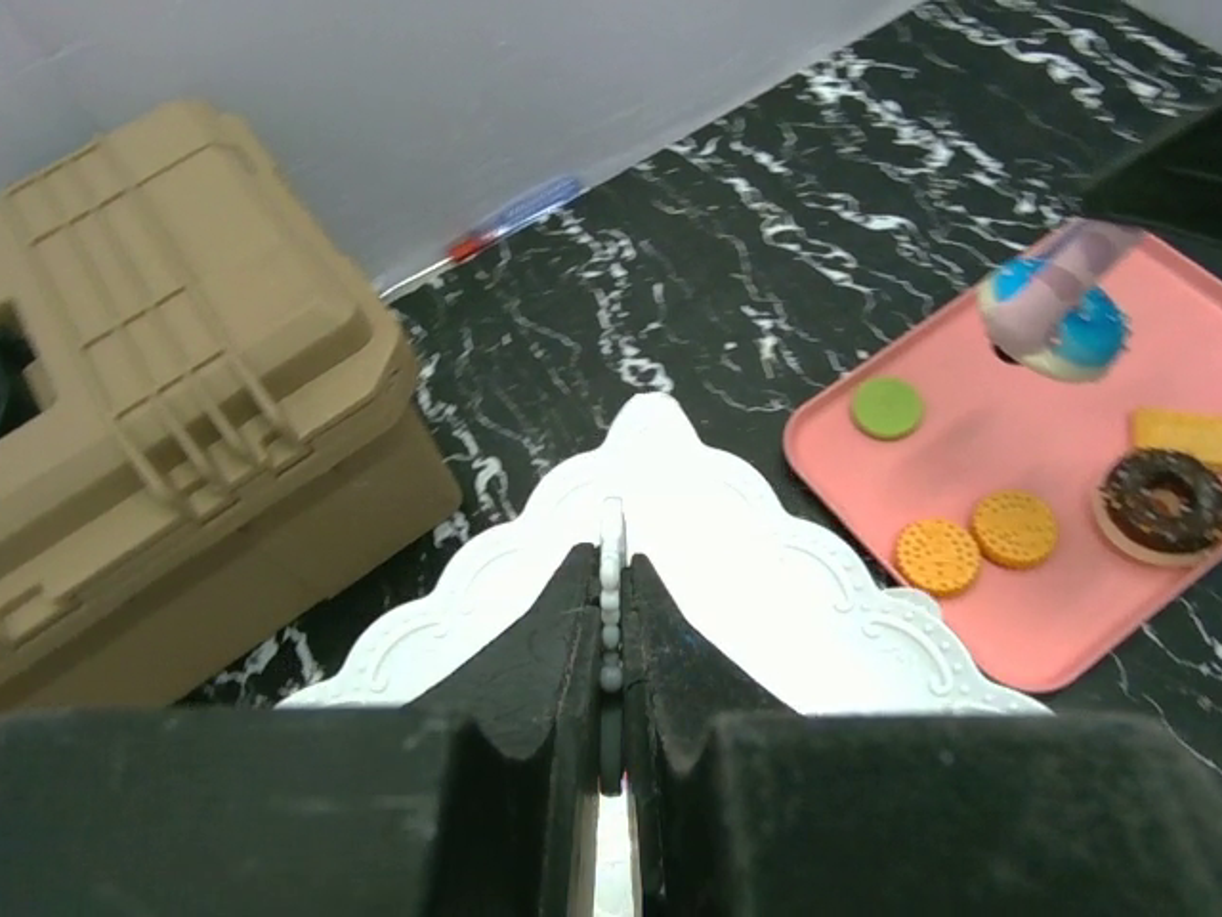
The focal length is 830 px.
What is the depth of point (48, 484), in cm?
33.3
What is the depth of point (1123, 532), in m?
0.46
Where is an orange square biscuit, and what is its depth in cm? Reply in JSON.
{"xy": [1198, 434], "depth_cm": 49.3}
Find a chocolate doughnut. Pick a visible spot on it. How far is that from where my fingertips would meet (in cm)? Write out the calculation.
Where the fingertips would meet: pixel (611, 565), depth ≈ 14.9 cm
Chocolate doughnut: pixel (1165, 507), depth ≈ 46.6 cm
Forward = object depth - fingertip depth = 46.6 - 14.9 = 31.7 cm
Right of the fingertips ≈ 31.1 cm
Down from the fingertips ≈ 0.6 cm
Distance = sqrt(forward^2 + right^2 + down^2) = sqrt(31.7^2 + 31.1^2 + 0.6^2) = 44.4 cm
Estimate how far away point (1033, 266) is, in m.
0.37
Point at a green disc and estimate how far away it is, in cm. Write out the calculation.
Pixel: (890, 405)
Edge pixels: (852, 407), (923, 407)
Span in pixels = 923 - 852 = 71 px
True span ≈ 4.5 cm
Distance from the camera = focal length * true span / span in pixels = 830 * 4.5 / 71 = 52.6 cm
